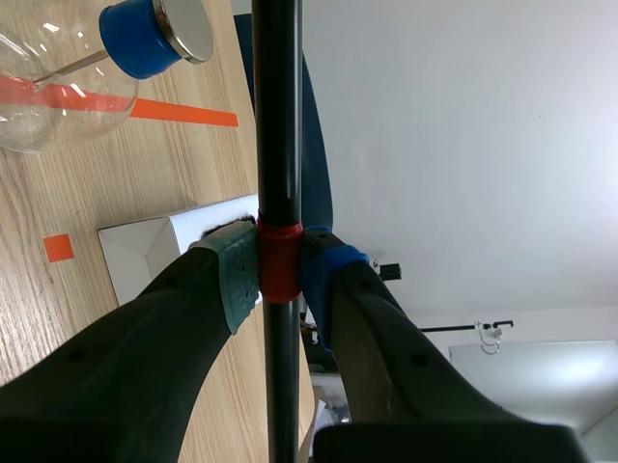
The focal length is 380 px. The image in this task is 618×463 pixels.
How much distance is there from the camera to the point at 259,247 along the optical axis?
0.12m

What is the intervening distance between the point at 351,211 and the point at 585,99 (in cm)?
97.2

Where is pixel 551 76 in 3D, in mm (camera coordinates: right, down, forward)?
(758, -490, 1194)

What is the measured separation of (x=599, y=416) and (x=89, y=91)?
308.2cm

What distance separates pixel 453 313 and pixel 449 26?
173.0 cm

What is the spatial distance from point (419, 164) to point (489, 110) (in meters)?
0.32

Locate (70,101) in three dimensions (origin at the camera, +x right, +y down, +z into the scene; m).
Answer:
(-0.147, -0.077, 0.225)

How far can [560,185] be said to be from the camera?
149.9cm

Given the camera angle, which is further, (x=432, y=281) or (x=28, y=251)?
(x=432, y=281)

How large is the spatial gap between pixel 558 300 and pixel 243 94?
2119 millimetres

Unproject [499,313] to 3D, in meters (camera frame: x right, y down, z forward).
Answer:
(1.112, 0.504, 2.260)

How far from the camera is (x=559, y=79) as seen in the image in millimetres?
1198

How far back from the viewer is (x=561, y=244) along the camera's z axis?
1734 mm

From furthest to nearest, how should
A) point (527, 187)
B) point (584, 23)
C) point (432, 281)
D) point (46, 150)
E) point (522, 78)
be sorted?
point (432, 281) > point (527, 187) > point (522, 78) > point (584, 23) > point (46, 150)

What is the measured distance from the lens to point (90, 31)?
0.703 feet

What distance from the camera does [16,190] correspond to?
0.26m

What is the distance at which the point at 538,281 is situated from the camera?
1948 millimetres

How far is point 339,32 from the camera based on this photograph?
1.19m

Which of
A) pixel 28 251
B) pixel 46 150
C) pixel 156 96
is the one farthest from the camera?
pixel 156 96

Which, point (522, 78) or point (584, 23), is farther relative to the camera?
point (522, 78)

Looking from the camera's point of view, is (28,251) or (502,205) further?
(502,205)

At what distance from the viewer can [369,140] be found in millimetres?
1468

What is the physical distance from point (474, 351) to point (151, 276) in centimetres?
231.6
